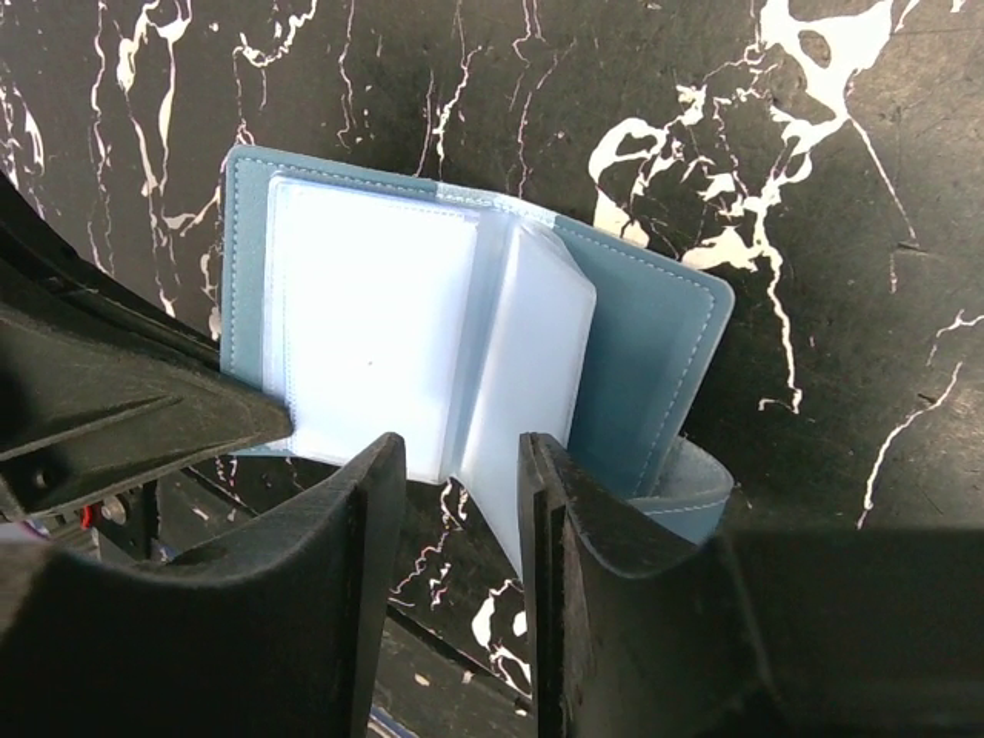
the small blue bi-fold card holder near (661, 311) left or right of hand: right
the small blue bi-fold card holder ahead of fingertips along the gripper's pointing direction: 0.029 m
